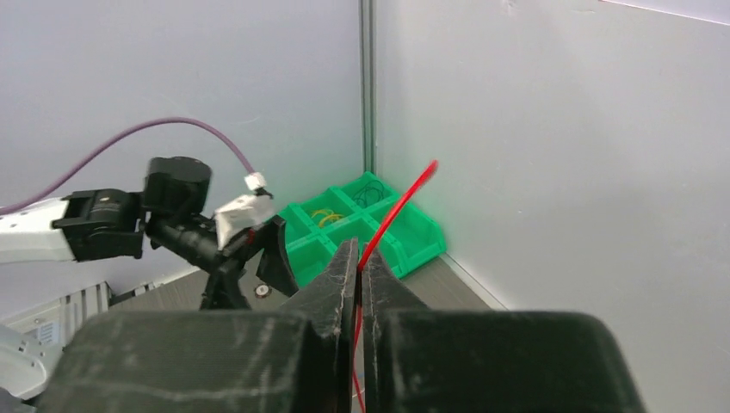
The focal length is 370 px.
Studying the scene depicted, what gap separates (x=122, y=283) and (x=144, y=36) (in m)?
0.577

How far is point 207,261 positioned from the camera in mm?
438

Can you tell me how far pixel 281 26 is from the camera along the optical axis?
76.2 cm

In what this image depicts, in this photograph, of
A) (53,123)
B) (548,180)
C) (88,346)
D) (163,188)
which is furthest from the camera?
(53,123)

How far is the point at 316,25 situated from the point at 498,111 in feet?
1.435

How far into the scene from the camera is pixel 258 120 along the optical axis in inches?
33.37

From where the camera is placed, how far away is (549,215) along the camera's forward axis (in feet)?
2.050

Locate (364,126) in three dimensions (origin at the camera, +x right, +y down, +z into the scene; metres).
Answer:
(-0.007, -0.222, 1.014)

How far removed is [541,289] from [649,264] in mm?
213

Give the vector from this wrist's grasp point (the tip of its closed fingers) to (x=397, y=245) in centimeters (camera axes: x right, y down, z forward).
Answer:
(7.1, 6.8, 68.9)

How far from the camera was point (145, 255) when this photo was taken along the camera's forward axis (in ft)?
2.903

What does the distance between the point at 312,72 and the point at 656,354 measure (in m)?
0.827

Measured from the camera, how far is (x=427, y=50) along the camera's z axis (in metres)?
0.737

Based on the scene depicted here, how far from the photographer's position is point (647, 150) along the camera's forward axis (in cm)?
46.3

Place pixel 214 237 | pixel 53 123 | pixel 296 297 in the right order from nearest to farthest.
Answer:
pixel 296 297
pixel 214 237
pixel 53 123

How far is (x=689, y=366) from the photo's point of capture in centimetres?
51.3

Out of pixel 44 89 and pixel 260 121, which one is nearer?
pixel 44 89

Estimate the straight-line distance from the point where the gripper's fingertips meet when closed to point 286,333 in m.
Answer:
0.116

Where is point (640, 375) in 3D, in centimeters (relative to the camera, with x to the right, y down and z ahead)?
(43.2, 26.6, 58.3)

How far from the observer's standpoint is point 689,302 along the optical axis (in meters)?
0.482

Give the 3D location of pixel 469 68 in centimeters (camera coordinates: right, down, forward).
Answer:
(18.3, -24.9, 66.2)

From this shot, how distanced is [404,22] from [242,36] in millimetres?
328

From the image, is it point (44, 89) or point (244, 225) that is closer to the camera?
point (244, 225)

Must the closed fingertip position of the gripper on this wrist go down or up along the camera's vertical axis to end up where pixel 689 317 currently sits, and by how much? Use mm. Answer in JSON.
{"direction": "down", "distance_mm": 128}

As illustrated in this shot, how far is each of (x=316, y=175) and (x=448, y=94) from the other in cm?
44.4

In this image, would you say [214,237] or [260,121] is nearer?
[214,237]

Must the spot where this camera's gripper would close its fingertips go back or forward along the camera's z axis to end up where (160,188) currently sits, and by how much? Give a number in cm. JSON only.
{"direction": "forward", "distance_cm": 26.8}
